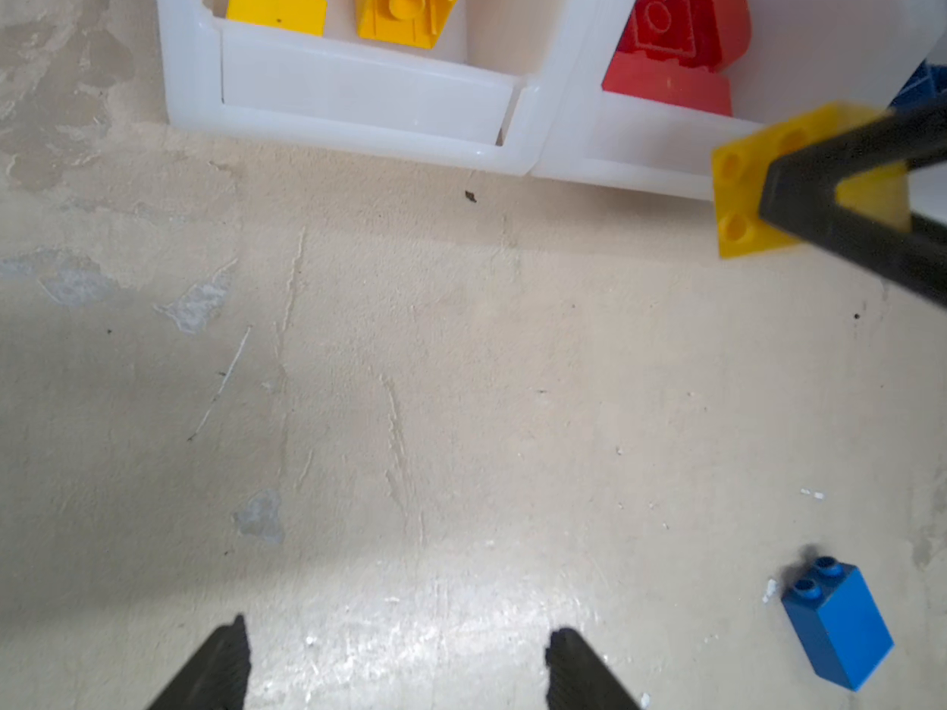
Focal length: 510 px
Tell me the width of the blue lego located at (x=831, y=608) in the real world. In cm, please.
I'd estimate 3.6 centimetres.
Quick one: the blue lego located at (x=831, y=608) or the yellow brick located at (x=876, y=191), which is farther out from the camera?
The blue lego is further away.
